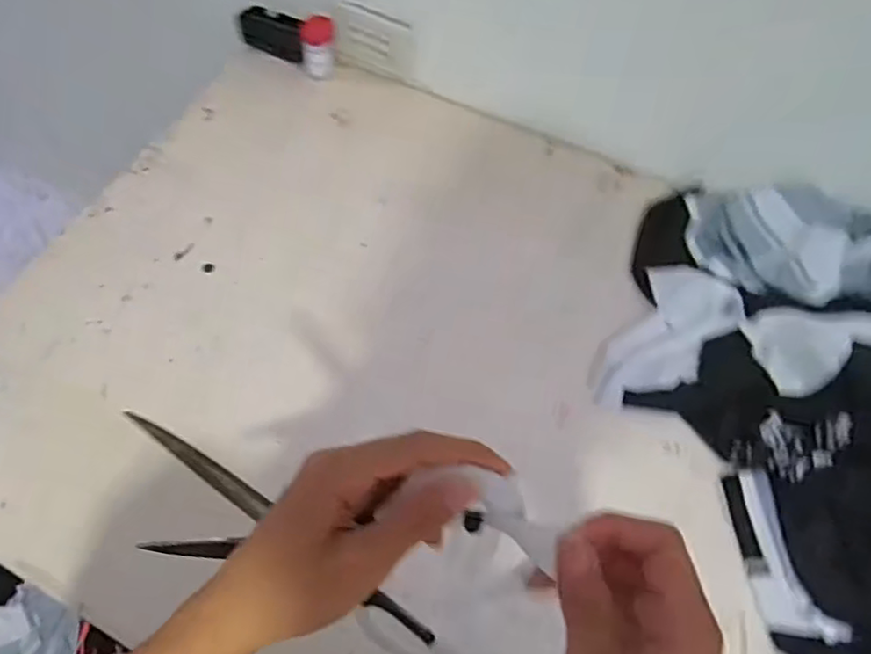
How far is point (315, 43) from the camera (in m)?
0.844
